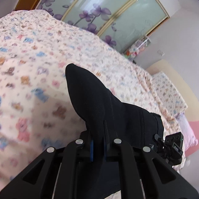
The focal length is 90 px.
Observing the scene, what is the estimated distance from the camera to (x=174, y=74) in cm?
105.6

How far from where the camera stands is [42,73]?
0.243 metres

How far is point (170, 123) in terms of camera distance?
720 mm

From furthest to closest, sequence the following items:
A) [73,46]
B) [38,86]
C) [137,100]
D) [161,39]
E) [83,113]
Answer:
[161,39] > [137,100] > [73,46] > [38,86] > [83,113]

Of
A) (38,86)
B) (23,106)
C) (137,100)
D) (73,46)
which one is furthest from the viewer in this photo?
(137,100)

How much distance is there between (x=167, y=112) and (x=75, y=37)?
1.130 meters

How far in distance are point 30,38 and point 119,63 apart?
783 millimetres

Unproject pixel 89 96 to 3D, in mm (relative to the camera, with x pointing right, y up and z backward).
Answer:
(-13, 4, -120)

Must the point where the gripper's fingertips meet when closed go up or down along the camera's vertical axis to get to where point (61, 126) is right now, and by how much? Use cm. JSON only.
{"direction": "down", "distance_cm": 2.7}

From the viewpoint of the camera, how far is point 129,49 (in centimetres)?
176.6

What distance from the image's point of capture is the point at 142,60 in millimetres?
1670

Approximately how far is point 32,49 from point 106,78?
0.378 m

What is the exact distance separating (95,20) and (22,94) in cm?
197.1

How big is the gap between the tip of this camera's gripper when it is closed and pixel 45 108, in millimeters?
145

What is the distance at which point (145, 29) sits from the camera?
1530mm

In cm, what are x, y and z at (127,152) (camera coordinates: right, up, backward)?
(2.2, -4.1, -6.3)

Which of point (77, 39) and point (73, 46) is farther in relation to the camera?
point (77, 39)

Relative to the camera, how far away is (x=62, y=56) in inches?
13.81

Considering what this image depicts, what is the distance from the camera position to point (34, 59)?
9.58 inches

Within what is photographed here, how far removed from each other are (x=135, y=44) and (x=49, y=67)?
200.0 cm

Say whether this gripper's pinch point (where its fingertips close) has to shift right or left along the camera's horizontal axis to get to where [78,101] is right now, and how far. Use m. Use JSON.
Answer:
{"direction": "left", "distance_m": 0.026}

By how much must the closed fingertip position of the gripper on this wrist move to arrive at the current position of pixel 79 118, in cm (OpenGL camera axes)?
(-5.3, -1.6, -11.3)

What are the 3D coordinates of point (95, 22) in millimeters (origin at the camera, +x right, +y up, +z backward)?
(-78, 1533, -1415)

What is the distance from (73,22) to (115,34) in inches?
36.17

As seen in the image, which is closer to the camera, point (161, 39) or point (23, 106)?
point (23, 106)

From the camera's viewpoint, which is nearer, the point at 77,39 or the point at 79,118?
the point at 79,118

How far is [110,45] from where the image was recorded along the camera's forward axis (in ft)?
6.147
